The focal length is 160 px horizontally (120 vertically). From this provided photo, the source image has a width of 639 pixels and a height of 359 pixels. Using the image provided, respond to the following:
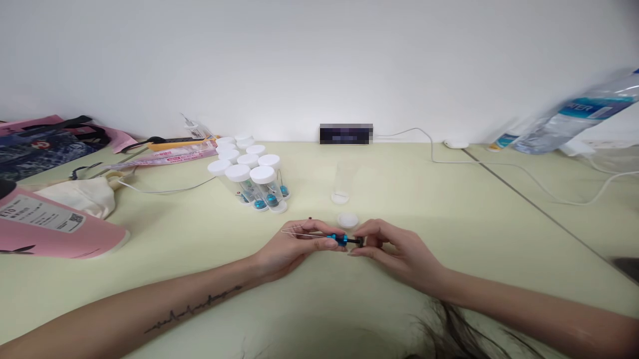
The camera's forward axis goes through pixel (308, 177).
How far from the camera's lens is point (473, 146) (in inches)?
18.20

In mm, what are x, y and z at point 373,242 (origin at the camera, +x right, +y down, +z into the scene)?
(89, 119, 217)

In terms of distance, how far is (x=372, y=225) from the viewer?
19.3 centimetres

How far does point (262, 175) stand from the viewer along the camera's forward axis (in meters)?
0.21

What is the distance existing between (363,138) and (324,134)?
11.3cm

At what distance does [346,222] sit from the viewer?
27.5 cm

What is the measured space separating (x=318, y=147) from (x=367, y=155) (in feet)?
0.44

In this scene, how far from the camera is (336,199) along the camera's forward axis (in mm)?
319

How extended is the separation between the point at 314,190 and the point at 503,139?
526mm

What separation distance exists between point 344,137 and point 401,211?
0.29m

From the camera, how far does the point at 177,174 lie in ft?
1.39

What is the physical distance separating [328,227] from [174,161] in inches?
19.76

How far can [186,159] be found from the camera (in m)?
0.47

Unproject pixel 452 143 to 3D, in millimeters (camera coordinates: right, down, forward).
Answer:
(422, -134, 461)

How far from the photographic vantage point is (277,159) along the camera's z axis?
242 millimetres

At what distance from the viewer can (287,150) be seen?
43.7cm

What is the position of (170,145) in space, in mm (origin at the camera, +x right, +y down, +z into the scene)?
(-450, -141, 514)

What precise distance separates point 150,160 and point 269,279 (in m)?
0.51
